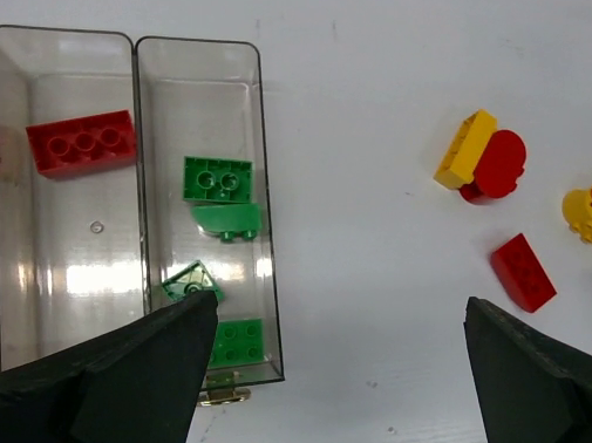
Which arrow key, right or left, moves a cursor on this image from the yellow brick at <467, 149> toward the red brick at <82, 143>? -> left
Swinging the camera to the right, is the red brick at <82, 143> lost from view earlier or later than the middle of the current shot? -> earlier
